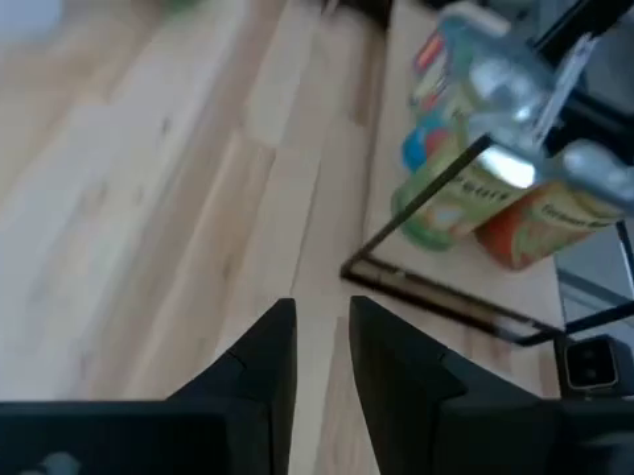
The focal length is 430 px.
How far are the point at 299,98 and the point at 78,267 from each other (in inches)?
11.27

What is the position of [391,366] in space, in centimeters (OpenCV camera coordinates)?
(1.3, 2.2, 7.4)

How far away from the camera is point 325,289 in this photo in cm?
35.9

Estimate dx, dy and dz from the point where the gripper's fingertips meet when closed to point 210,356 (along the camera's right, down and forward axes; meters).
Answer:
(-0.076, 0.063, 0.183)

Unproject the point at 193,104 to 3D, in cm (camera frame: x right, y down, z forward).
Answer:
(-11.7, -12.6, 39.7)

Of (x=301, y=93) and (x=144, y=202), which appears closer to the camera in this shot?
(x=144, y=202)

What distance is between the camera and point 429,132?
37.8cm

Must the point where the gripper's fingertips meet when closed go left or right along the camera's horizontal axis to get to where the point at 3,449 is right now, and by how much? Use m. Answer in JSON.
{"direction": "left", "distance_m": 0.028}

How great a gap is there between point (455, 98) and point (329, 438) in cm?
27.8

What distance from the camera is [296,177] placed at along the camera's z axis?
15.95 inches

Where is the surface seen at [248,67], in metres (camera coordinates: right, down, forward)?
(-0.073, -0.181, 0.453)

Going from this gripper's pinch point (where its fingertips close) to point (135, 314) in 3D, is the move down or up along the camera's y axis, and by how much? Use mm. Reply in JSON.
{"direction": "down", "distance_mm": 33}

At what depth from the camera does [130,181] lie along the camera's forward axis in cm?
33.2

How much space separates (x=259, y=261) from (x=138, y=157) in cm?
13.4

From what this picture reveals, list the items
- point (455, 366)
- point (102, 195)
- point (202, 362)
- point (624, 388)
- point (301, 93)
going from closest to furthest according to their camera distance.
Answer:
point (455, 366)
point (202, 362)
point (102, 195)
point (624, 388)
point (301, 93)

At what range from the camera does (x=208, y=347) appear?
29.6 cm

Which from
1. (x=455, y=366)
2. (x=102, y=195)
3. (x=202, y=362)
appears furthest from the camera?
(x=102, y=195)

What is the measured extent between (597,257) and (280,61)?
6.204 feet

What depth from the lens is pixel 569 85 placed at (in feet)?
2.00

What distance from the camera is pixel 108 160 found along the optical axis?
33.3 cm

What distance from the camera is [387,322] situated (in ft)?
0.29

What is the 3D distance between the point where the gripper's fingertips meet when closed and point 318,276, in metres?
0.25

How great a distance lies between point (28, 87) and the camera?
13.12 inches

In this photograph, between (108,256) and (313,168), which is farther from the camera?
(313,168)

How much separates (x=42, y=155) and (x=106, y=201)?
0.06 meters

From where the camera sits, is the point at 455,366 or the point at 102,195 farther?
the point at 102,195

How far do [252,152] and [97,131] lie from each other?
13.5 cm
